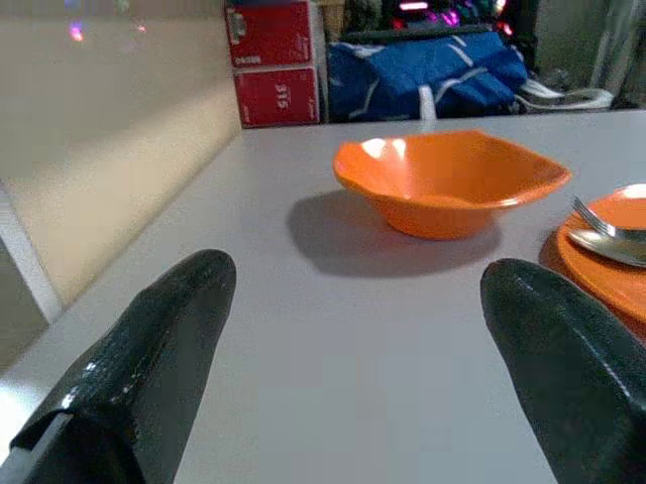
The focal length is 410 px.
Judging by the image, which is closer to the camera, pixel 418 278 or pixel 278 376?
pixel 278 376

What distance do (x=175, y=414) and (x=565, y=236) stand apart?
0.33 m

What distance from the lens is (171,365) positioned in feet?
0.22

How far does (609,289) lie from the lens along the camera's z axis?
0.27m

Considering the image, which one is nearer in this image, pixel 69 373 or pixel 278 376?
pixel 69 373

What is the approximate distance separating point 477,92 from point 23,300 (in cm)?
73.5

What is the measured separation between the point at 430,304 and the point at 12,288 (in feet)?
0.90

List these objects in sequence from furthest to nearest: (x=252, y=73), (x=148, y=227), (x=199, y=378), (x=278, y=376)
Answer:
(x=252, y=73), (x=148, y=227), (x=278, y=376), (x=199, y=378)

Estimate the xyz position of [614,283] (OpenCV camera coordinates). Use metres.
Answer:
(0.195, 0.029, 0.277)

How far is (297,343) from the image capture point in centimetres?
25.6

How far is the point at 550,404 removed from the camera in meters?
0.08

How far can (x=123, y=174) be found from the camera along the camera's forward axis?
0.40 m

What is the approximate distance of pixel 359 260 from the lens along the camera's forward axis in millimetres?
337

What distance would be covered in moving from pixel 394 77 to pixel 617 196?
0.44m

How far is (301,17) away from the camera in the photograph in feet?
2.31

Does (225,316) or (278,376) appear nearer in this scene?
(225,316)

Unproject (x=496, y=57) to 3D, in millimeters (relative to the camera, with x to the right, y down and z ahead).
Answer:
(306, -331, 739)

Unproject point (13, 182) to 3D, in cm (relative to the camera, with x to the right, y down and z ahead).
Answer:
(-21.0, -3.9, 27.3)

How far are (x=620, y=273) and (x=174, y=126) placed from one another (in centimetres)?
49.2

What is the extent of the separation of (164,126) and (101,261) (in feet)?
0.67

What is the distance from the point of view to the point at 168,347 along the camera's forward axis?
6.5 cm

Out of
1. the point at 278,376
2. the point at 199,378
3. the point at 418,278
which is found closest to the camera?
the point at 199,378

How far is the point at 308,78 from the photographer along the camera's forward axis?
748 mm
